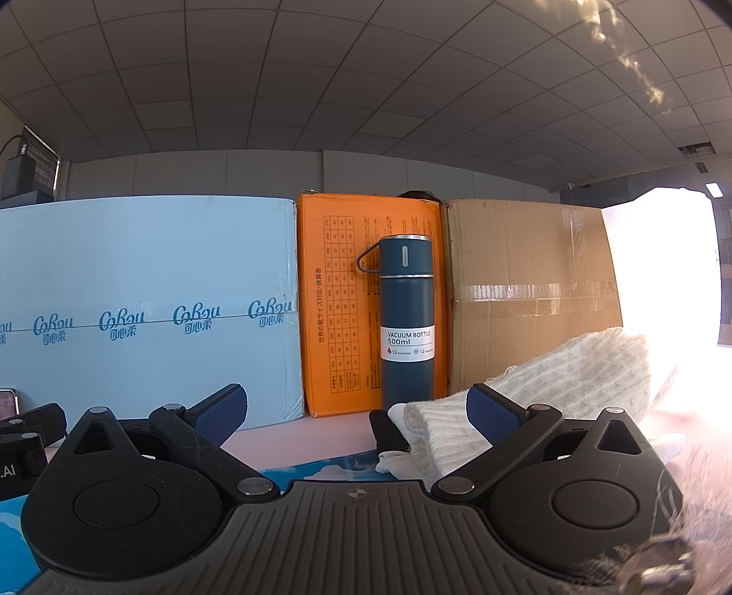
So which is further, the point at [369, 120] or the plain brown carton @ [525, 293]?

The point at [369, 120]

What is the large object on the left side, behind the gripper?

It is a light blue box with blue lettering on it.

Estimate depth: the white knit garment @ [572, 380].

Approximately 230 mm

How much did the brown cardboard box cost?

Can't tell from the photo.

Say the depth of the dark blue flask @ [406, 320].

Approximately 378 mm

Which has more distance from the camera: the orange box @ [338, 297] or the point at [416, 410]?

The orange box @ [338, 297]

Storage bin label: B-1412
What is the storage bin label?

The storage bin label is B-1412.

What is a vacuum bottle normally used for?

It is used to keep drinks hot or cold.

